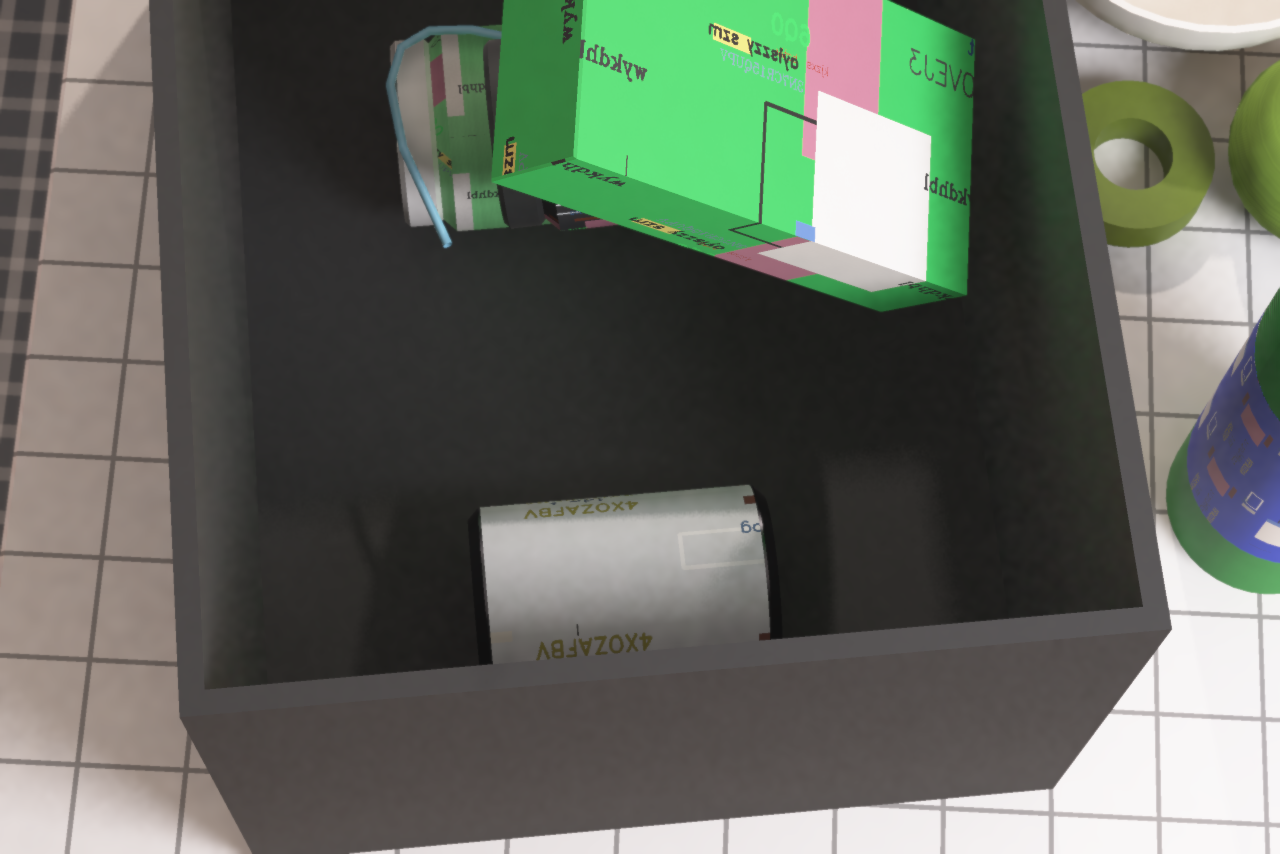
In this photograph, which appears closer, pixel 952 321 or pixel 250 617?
pixel 250 617

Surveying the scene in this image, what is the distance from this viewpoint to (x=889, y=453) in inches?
43.01

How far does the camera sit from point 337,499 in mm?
1080

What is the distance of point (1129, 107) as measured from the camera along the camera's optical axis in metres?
1.13

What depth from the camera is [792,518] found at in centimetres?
108.2

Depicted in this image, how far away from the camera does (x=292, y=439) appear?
1.09 m

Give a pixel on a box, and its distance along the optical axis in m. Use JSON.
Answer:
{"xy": [752, 133], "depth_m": 0.876}

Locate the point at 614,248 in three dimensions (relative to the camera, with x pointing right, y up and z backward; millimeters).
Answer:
(-10, 72, -1119)

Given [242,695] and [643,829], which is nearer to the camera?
[242,695]

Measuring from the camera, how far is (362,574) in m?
1.07

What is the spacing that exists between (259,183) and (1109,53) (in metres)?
0.36

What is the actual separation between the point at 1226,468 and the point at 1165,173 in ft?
0.58

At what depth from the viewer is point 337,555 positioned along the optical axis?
1.07m

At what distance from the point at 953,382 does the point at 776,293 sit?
0.260 feet

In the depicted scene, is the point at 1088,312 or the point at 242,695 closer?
the point at 242,695

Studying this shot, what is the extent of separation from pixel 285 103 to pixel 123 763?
27.9 cm

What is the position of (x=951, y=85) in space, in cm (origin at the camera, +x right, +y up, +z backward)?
(10.6, 11.7, -95.0)

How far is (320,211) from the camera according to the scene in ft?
3.68
